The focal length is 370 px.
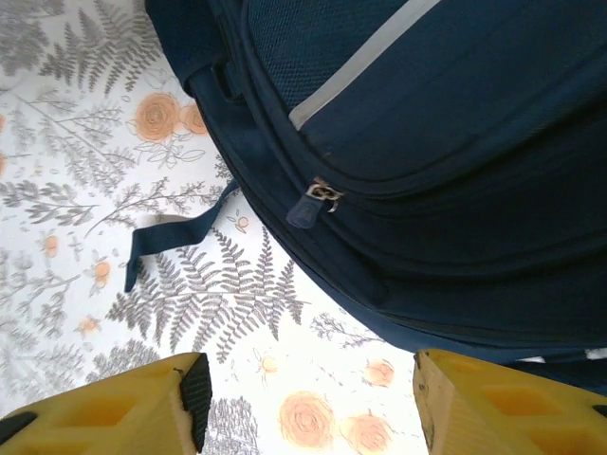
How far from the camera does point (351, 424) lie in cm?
23.2

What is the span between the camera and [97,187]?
303mm

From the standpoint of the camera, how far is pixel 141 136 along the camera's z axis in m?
0.30

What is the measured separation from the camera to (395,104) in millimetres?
126

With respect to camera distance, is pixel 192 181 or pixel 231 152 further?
pixel 192 181

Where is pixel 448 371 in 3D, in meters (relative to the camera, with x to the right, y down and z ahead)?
(0.029, 0.030, 0.076)

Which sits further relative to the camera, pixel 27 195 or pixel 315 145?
pixel 27 195

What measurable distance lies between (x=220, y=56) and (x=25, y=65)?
24.4cm

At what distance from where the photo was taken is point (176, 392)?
73 millimetres

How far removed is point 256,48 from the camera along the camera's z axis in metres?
0.17

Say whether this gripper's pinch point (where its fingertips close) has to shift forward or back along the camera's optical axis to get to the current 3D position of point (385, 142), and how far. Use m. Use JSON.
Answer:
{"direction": "forward", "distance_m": 0.039}

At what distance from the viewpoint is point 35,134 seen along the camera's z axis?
12.85 inches

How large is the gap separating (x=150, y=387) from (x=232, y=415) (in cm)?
20.6

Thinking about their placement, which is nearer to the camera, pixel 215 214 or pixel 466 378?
pixel 466 378

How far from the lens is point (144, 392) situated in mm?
70

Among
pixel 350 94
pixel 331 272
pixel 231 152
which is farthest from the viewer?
pixel 231 152

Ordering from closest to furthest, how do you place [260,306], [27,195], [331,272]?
[331,272], [260,306], [27,195]

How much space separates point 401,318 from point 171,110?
23.8 centimetres

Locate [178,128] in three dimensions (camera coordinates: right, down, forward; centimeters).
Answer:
(-10.0, -7.7, 28.9)

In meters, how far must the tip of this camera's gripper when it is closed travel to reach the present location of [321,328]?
0.15

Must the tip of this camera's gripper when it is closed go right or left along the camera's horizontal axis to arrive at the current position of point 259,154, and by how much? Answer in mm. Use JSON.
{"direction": "left", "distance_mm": 28}

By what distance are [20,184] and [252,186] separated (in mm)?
252

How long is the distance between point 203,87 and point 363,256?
0.483ft

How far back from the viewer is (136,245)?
0.848ft

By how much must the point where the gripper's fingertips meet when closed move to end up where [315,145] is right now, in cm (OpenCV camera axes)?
(0.2, -6.8, 5.5)

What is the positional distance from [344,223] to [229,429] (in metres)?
0.18

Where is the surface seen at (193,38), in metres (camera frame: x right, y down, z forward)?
(-0.070, -0.117, 0.228)
